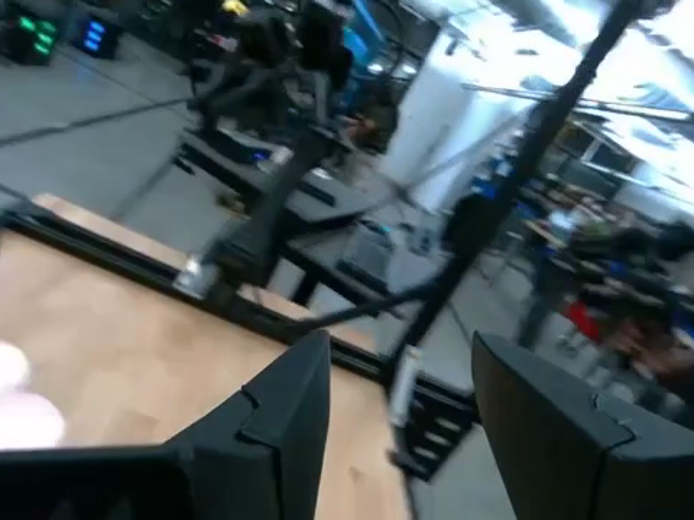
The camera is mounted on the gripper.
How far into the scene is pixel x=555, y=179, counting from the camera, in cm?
Somewhere near 498.9 cm.
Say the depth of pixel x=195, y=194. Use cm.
It's roughly 365.3 cm from the lens.
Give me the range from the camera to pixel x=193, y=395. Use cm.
That's 65.1 cm.
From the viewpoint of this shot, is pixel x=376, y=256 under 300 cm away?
Yes
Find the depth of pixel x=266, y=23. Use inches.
Its depth is about 21.1 in.
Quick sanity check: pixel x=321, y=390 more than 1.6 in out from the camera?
Yes
